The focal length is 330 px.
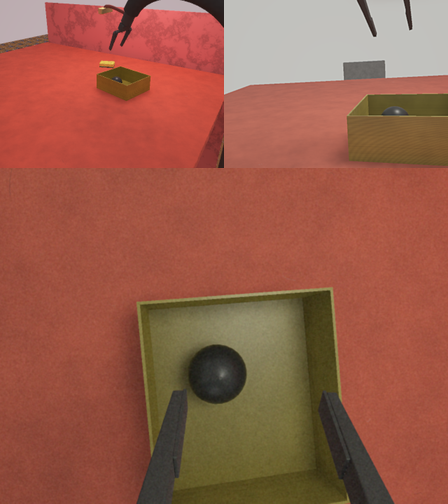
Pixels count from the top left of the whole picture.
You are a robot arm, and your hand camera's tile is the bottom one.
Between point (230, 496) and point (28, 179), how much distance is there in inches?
14.27

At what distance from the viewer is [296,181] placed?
0.36 meters

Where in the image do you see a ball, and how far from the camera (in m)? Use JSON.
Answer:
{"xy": [217, 374], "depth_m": 0.288}

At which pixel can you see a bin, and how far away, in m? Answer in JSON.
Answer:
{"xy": [273, 403], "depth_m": 0.353}

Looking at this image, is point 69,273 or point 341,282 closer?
point 69,273

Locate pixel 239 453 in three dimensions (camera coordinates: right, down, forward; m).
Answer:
(0.017, 0.124, 0.349)

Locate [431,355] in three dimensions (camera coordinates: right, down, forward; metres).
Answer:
(0.240, 0.022, 0.378)

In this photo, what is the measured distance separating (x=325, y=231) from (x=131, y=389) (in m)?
0.27

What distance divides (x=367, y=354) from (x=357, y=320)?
0.04 m

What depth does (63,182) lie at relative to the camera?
32.7 cm

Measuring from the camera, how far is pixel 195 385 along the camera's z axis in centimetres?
29.7

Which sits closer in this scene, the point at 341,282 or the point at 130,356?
the point at 130,356

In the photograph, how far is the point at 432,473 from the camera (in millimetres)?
380

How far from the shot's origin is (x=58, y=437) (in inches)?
12.97

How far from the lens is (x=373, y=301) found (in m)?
0.37

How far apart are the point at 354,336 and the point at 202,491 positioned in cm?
23.1

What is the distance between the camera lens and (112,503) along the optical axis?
33.6 cm

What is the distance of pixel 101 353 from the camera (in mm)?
333
